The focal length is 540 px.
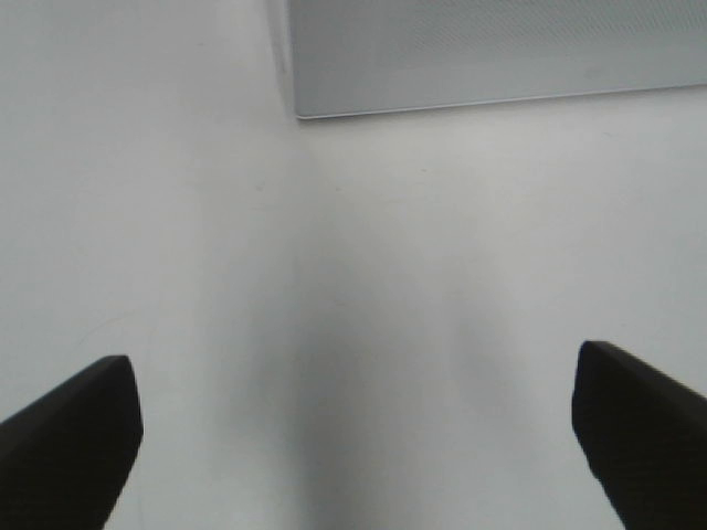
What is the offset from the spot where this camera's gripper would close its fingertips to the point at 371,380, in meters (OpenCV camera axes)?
(0.012, 0.049, 0.194)

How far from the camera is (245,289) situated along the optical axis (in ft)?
1.06

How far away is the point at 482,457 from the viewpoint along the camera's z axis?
0.31 m

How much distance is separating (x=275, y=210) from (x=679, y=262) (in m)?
0.26

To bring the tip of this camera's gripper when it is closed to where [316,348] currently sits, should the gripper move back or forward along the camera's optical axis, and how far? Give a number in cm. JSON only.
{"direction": "forward", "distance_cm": 19.7}

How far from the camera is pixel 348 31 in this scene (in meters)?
0.25

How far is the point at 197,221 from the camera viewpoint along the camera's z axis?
1.088 ft

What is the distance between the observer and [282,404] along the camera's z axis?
30.7 centimetres

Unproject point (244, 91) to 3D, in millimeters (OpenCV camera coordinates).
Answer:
(-70, -98, 357)

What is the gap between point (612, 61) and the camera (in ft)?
1.04

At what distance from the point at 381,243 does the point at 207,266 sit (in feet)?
0.35

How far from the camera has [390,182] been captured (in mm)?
348

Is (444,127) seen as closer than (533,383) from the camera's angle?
No

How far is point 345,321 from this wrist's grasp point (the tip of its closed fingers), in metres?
0.20

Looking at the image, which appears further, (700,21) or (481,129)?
(481,129)

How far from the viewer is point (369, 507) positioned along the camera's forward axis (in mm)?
297

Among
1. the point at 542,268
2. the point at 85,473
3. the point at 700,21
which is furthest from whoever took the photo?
the point at 542,268

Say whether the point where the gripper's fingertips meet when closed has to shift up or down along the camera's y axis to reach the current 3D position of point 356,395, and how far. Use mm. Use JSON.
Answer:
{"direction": "down", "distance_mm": 57}

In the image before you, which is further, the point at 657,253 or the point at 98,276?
the point at 657,253

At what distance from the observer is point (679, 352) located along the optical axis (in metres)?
0.33

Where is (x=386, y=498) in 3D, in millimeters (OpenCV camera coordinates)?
(19, 140, 299)

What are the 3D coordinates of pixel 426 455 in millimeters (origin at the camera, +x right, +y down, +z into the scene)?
(42, 120, 306)

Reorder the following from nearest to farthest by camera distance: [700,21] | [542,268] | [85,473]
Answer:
1. [85,473]
2. [700,21]
3. [542,268]

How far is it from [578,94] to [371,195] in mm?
150

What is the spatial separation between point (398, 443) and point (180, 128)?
0.761ft

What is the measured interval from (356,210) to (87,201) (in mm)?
162

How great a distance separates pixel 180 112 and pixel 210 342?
5.83 inches
